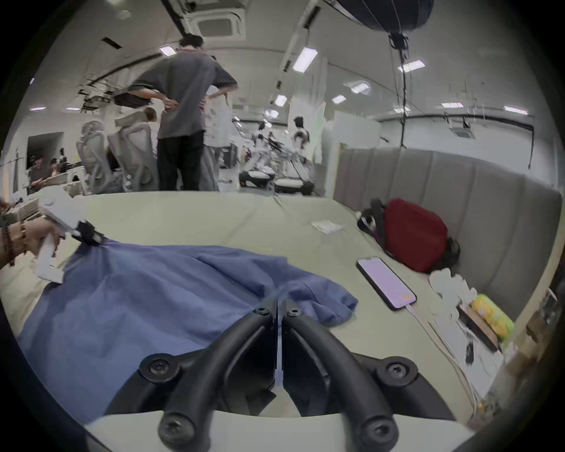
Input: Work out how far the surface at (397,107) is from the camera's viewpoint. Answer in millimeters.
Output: Depth: 4983 millimeters.
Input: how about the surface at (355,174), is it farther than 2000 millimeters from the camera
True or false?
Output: False.
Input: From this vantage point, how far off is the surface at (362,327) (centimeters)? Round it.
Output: Roughly 21 centimeters from the viewpoint.
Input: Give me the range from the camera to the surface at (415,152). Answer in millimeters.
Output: It's about 432 millimeters away.
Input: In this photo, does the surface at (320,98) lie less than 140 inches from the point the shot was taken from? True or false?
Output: False.
